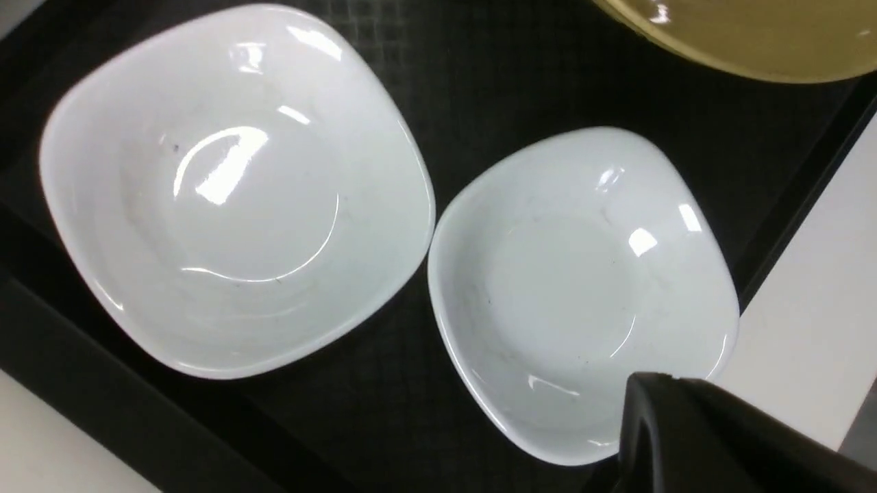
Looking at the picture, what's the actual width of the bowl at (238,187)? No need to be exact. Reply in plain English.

Approximately 5 inches.

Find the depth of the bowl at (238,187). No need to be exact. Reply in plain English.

Approximately 10 inches.

